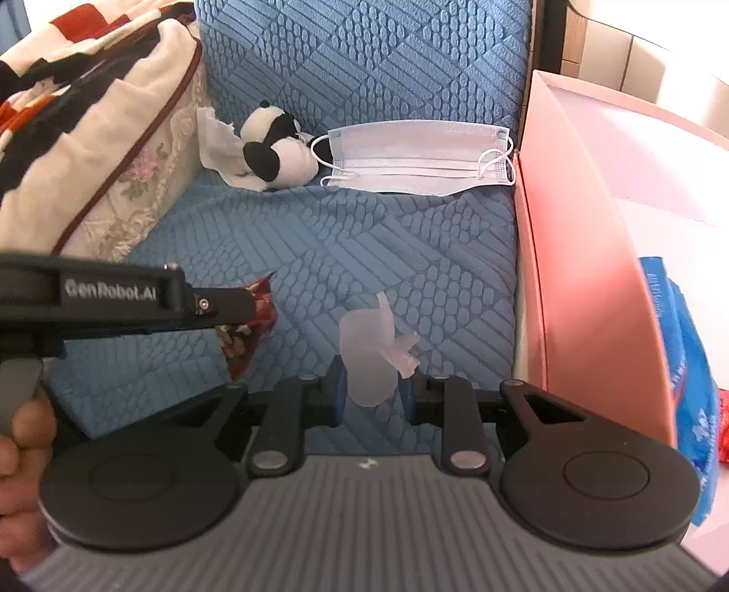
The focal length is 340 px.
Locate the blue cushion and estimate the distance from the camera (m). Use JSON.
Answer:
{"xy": [319, 255], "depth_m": 0.259}

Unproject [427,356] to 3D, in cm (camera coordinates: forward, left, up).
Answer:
(19.6, -3.1, -4.3)

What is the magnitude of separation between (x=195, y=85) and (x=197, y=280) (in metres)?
0.24

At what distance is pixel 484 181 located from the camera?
0.29 meters

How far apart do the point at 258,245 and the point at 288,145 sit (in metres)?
0.10

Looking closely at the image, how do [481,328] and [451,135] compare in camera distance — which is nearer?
[481,328]

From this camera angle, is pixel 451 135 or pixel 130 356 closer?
pixel 130 356

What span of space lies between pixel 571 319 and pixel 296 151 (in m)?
0.27

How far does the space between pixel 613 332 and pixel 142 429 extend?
0.478ft

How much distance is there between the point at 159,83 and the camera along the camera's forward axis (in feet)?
0.85

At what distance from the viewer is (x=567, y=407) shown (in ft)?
0.23

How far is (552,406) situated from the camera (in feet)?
0.24

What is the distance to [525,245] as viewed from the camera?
232 mm

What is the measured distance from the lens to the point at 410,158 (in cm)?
31.4

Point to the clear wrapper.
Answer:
[372, 360]

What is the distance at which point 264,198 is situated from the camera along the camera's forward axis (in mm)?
308

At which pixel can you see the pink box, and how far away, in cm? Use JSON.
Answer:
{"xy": [588, 292], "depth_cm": 12.6}

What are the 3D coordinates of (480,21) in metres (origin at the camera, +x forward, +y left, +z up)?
(0.212, -0.089, 0.222)

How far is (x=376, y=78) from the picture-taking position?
0.949 ft

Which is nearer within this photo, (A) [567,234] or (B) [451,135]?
(A) [567,234]
